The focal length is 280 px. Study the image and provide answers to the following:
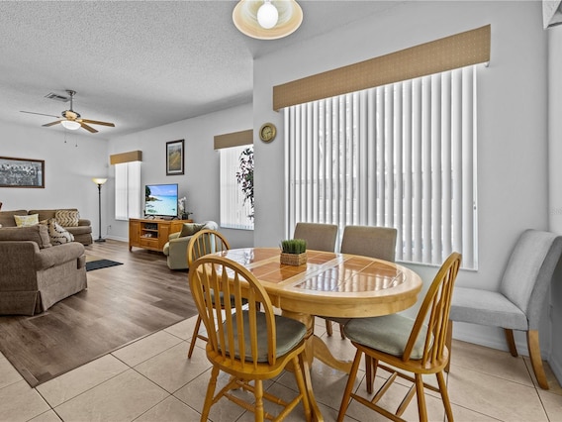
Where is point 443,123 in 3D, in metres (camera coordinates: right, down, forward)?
(1.35, -0.73, 2.42)

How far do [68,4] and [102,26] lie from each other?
34cm

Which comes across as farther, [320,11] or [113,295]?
[113,295]

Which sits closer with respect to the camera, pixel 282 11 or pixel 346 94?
pixel 282 11

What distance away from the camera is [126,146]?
24.1 feet

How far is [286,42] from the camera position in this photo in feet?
10.2

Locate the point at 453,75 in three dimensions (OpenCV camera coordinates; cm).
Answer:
(141, -110, 238)

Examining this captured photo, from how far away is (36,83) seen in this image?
3.98 m

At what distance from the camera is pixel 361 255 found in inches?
93.3

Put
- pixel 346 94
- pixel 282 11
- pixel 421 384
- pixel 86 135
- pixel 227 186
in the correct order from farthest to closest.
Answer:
pixel 86 135 > pixel 227 186 > pixel 346 94 > pixel 282 11 > pixel 421 384

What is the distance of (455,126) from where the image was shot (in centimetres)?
237

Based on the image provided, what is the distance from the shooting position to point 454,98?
2.38 metres

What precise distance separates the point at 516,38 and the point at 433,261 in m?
1.77

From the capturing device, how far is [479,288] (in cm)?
230

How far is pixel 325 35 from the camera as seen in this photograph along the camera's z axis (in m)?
2.96

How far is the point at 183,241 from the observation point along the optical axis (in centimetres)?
434

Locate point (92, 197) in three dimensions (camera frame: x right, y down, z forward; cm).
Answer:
(-518, -37, 756)

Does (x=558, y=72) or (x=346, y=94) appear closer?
(x=558, y=72)

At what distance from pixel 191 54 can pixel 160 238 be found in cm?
361

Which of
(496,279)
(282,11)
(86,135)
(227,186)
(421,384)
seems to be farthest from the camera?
(86,135)

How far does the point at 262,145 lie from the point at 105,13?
6.37 feet

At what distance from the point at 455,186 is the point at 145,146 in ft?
22.0

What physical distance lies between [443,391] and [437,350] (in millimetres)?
207
